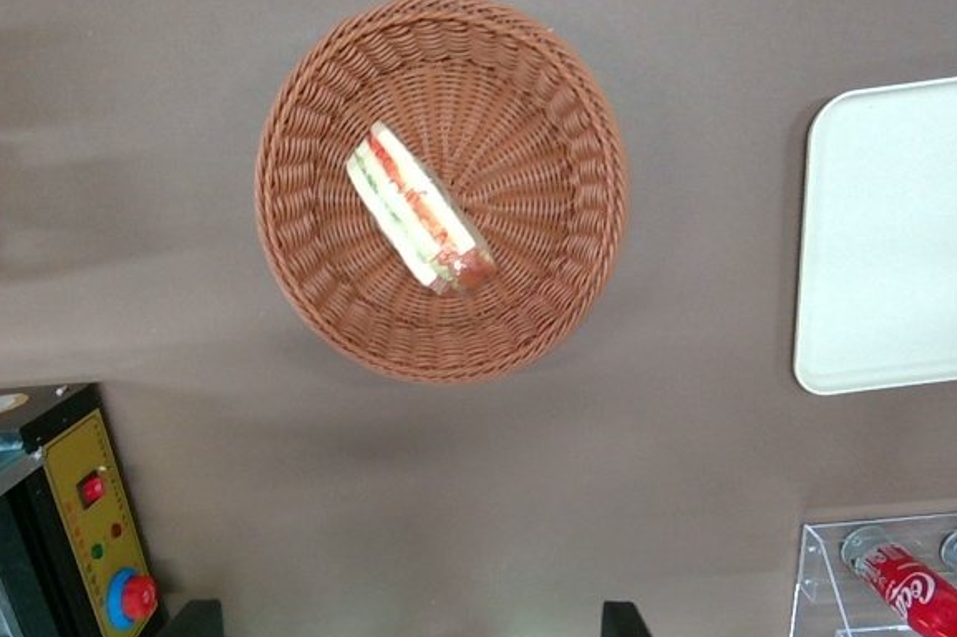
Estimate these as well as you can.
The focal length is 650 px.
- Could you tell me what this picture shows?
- A wrapped sandwich lies in a round woven basket on a grey-brown surface, with a pale tray, a clear container holding a Coca-Cola bottle, and a black machine with a yellow control panel around it.
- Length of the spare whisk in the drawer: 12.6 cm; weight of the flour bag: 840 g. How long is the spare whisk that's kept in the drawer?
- The spare whisk is 12.6 cm long.
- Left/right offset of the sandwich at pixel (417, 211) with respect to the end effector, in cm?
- left: 2.1 centimeters
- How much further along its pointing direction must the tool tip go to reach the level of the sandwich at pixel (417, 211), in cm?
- approximately 33.1 centimeters
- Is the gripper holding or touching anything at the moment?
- No, the gripper doesn't appear to be holding or touching anything.
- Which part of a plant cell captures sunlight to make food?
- The chloroplast
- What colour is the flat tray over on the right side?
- Very pale, whitish green
